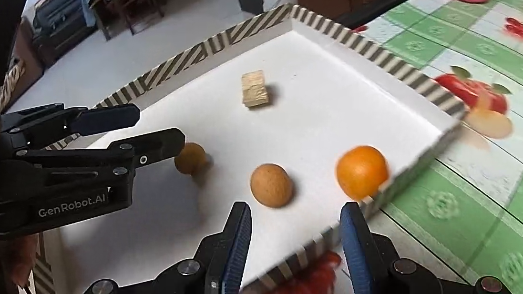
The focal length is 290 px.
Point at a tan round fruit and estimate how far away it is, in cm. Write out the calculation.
Location: (271, 182)
Opposite edges: (255, 169), (287, 202)
Apparent size = √((287 - 255)² + (202 - 169)²) = 46 px
Physical size ≈ 2.9 cm
Depth = focal length × physical size / apparent size = 290 × 2.9 / 46 = 18.3 cm
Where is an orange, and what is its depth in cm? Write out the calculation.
Location: (361, 169)
Opposite edges: (339, 183), (385, 160)
Apparent size = √((385 - 339)² + (183 - 160)²) = 51 px
Physical size ≈ 3.2 cm
Depth = focal length × physical size / apparent size = 290 × 3.2 / 51 = 18.2 cm
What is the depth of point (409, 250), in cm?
16.1
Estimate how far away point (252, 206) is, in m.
0.197
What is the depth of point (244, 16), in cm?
226.1
